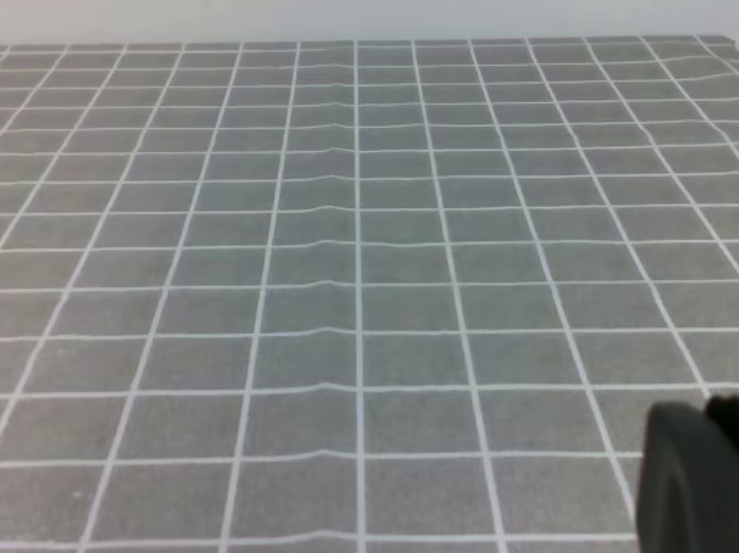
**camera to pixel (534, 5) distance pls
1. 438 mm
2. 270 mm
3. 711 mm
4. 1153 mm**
3.

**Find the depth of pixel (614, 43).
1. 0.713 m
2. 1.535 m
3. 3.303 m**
1.

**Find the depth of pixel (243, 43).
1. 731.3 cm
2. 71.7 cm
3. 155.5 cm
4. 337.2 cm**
2.

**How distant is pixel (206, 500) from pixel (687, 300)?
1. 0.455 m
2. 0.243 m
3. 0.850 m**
2.

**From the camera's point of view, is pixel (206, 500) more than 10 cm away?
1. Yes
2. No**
1.

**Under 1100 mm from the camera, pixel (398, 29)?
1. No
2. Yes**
2.

